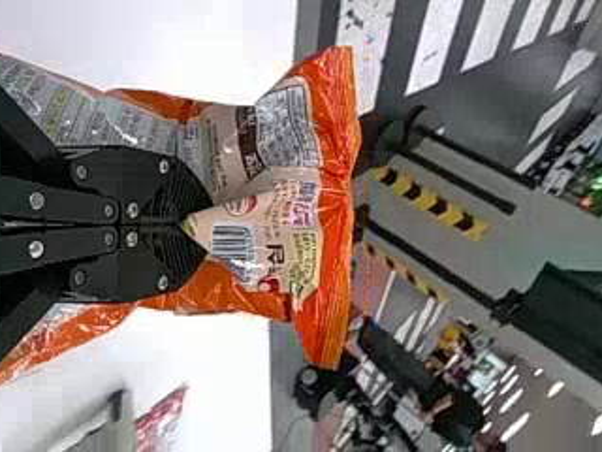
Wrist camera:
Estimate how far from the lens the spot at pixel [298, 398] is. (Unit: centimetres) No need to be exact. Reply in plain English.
Somewhere near 394 centimeters.
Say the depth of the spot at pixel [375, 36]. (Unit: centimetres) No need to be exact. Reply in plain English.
193 centimeters from the camera.
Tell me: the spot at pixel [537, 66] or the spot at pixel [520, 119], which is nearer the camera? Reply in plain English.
The spot at pixel [537, 66].
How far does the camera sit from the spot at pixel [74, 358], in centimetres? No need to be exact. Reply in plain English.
Its depth is about 62 centimeters.
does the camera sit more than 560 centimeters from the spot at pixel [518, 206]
No
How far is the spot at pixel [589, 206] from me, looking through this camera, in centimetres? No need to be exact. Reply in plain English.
That's 889 centimeters.
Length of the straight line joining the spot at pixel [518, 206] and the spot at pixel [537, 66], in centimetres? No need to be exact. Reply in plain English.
It's about 261 centimeters.
